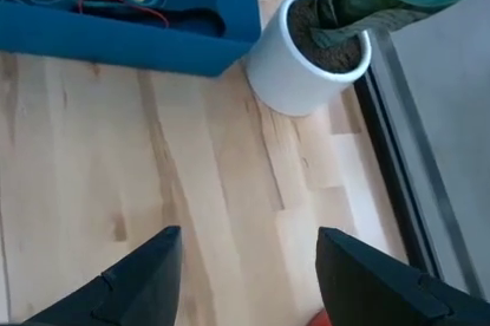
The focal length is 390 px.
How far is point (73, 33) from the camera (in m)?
0.29
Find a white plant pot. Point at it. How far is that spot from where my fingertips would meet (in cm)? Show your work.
Where the fingertips would meet: pixel (257, 248), depth: about 10.9 cm
White plant pot: pixel (294, 86), depth: about 34.4 cm
Forward = object depth - fingertip depth = 34.4 - 10.9 = 23.5 cm
Right of the fingertips: about 5.6 cm
Down from the fingertips: about -10.5 cm
Distance = sqrt(forward^2 + right^2 + down^2) = sqrt(23.5^2 + 5.6^2 + (-10.5)^2) = 26.3 cm
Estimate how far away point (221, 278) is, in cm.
32.0
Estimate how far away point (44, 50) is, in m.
0.31
